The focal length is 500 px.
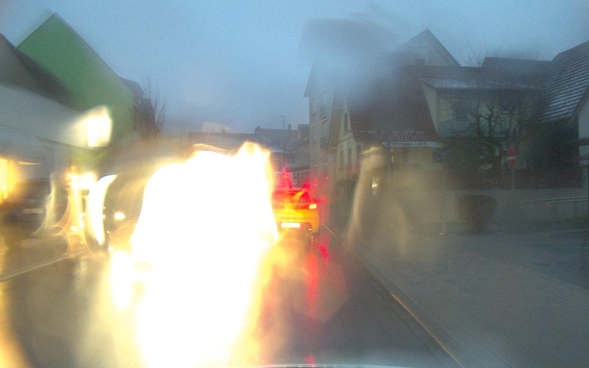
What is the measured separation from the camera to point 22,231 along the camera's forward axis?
11.7 m

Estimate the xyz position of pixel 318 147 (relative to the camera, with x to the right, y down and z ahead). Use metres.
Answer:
(1.90, -3.17, 48.29)

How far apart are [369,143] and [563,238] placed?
59.7 feet

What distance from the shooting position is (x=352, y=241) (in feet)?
43.2

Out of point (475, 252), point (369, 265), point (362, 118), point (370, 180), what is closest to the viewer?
point (369, 265)

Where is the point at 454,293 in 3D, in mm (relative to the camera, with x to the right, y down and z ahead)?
(2131, 1469, 6793)

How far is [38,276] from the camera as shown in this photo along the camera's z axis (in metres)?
11.8

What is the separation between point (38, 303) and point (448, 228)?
11.9 m

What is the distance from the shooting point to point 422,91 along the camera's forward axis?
3278cm

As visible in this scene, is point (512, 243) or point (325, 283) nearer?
point (325, 283)

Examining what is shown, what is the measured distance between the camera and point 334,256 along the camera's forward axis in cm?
1051

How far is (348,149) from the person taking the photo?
112 feet

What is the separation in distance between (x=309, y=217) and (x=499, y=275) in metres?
6.07

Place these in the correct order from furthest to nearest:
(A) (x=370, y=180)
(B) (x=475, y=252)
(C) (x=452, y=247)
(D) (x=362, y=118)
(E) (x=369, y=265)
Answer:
(D) (x=362, y=118) → (A) (x=370, y=180) → (C) (x=452, y=247) → (B) (x=475, y=252) → (E) (x=369, y=265)

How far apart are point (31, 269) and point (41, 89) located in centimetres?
2040

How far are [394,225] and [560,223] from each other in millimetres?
5564

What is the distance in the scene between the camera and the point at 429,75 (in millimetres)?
33714

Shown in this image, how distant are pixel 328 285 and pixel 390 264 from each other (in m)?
2.12

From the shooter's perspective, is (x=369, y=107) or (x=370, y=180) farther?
(x=369, y=107)

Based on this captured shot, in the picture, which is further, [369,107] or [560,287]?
[369,107]

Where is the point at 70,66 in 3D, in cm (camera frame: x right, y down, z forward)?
(-1716, -822, 3717)

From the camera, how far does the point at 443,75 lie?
34.2m

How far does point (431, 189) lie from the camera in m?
18.3
